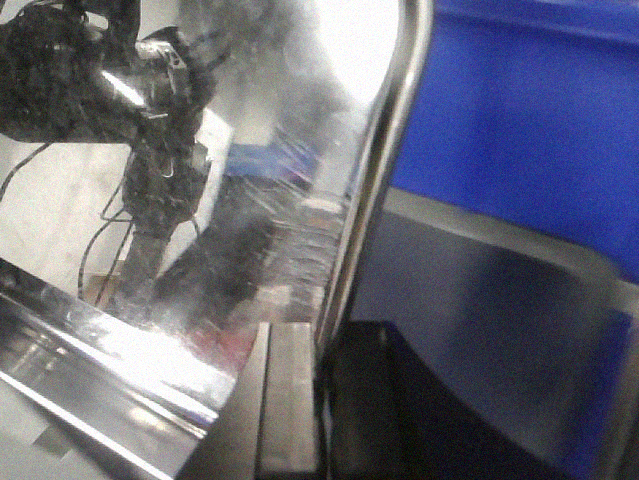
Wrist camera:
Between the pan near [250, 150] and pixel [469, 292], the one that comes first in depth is the pan near [250, 150].
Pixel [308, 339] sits 0.103 m from the camera.
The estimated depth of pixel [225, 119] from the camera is 0.142 m.
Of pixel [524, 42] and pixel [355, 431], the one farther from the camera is pixel [524, 42].
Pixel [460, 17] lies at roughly 0.272 m from the camera.
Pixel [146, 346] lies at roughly 0.167 m from the camera.
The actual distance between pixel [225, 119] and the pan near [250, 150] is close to 0.013 m.
